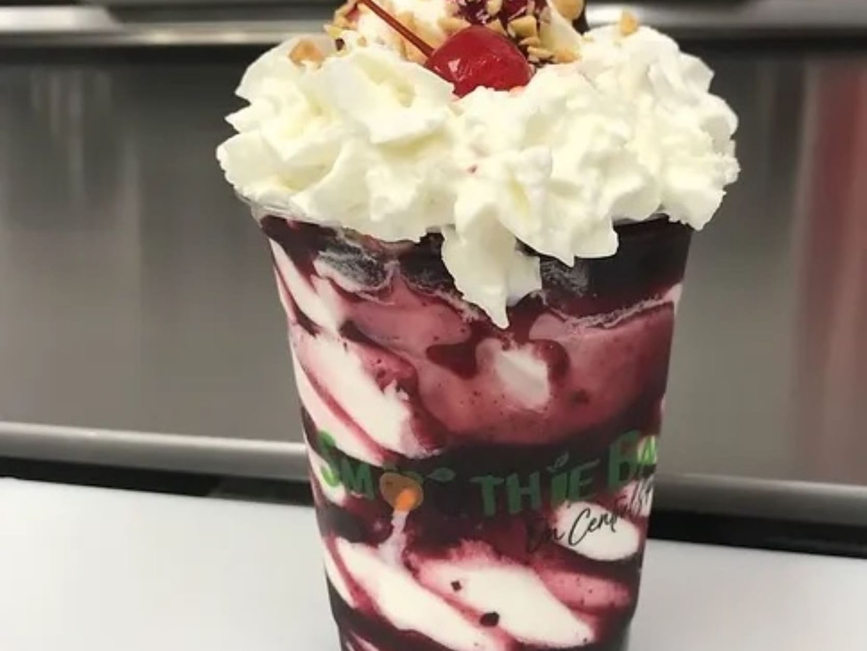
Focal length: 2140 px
| larger in reality the red cherry seen at (479, 61) or the white ice cream swirl seen at (487, 153) | the white ice cream swirl |
| depth of the white ice cream swirl seen at (487, 153) | 0.436 metres |
| the red cherry seen at (479, 61) distance from viewpoint | 0.455 metres |
